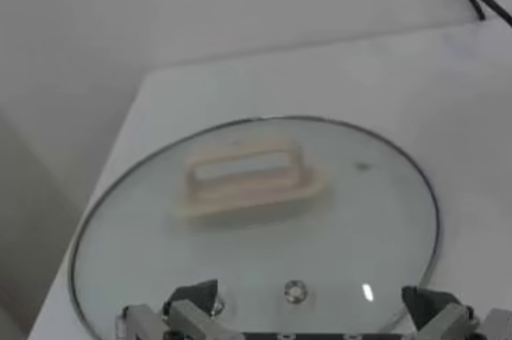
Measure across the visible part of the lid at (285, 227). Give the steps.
Actual span ≈ 28.0 cm
Edges: (74, 243), (439, 216)
Span in the image = sqrt((439 - 74)^2 + (243 - 216)^2) = 366 px
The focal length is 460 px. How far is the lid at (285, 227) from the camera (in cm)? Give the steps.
Distance = focal length * actual span / span in the image = 460 * 28.0 / 366 = 35.2 cm
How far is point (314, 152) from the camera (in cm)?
41.4
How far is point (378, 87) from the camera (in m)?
0.503
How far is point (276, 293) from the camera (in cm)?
29.9
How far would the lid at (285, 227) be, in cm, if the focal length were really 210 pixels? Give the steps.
Distance = focal length * actual span / span in the image = 210 * 28.0 / 366 = 16.1 cm
